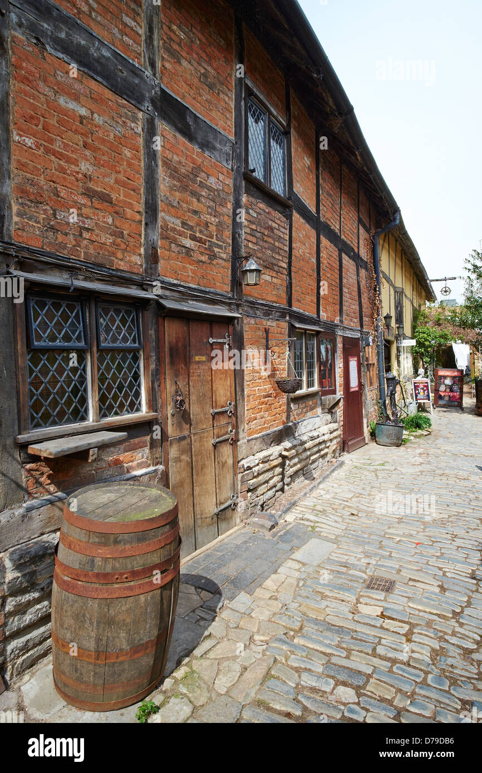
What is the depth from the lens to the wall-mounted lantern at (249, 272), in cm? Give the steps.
Opposite edges: (247, 255), (247, 285)
Actual size parallel to the image plane ~ 34.6 cm
Size in pixels = 285 - 255 = 30 px
Focal length ~ 400 px
Depth = focal length * actual size / size in pixels = 400 * 34.6 / 30 = 461.3 cm
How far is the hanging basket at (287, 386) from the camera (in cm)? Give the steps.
Opposite edges: (276, 385), (302, 382)
Actual size parallel to the image plane ~ 33.8 cm
Size in pixels = sqrt((302 - 276)**2 + (385 - 382)**2) = 26 px
Depth = focal length * actual size / size in pixels = 400 * 33.8 / 26 = 520.0 cm
